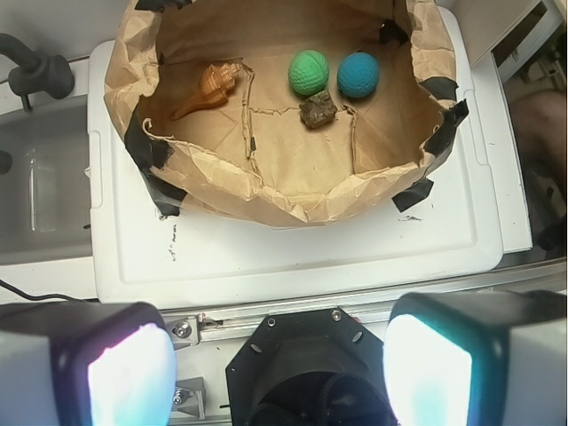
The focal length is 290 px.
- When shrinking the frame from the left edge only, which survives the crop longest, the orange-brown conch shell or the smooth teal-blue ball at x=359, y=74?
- the smooth teal-blue ball
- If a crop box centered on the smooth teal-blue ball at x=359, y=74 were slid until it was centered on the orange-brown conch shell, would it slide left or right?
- left
